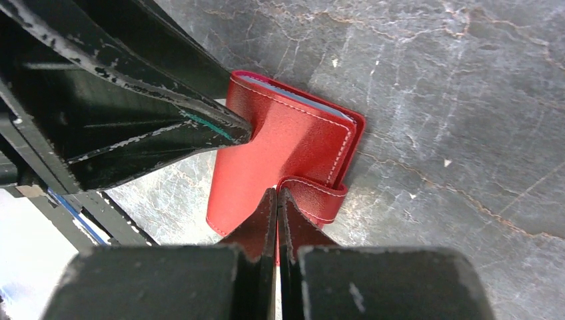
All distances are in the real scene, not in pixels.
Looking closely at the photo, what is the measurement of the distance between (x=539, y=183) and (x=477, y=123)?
0.119ft

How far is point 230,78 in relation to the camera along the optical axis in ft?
0.510

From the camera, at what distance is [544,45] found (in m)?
0.108

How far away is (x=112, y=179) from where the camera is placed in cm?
12.6

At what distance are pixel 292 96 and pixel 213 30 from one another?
0.216ft

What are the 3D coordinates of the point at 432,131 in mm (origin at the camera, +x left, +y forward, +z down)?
(-71, 134, -14)

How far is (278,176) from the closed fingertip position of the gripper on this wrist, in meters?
0.013

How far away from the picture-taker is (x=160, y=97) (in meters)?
0.106

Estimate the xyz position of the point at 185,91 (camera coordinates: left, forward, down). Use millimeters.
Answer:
(38, 115, -28)

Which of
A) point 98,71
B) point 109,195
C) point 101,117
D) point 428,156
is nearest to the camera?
point 98,71

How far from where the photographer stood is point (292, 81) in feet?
0.515

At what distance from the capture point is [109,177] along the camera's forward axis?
12.6 centimetres

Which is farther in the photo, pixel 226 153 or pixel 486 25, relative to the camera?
pixel 226 153

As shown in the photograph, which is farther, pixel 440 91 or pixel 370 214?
pixel 370 214

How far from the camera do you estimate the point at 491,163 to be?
0.419 ft

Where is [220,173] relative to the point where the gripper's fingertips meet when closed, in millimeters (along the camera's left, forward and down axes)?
(36, 29, -9)

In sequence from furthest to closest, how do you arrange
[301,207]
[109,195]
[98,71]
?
[109,195] > [301,207] > [98,71]

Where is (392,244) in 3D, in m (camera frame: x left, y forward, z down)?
(-0.063, 0.163, 0.047)

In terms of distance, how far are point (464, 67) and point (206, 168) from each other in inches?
6.43

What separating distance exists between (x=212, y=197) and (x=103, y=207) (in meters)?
0.172

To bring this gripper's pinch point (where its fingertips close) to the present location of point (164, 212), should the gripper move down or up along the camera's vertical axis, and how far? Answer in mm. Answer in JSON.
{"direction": "down", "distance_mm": 28}

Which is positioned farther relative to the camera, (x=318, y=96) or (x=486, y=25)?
(x=318, y=96)

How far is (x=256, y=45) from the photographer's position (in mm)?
159

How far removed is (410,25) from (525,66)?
0.154 ft

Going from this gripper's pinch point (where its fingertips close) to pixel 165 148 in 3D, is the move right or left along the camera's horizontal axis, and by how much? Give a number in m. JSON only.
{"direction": "left", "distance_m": 0.053}

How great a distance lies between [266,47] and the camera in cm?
15.7

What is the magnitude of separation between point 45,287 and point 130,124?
0.490 meters
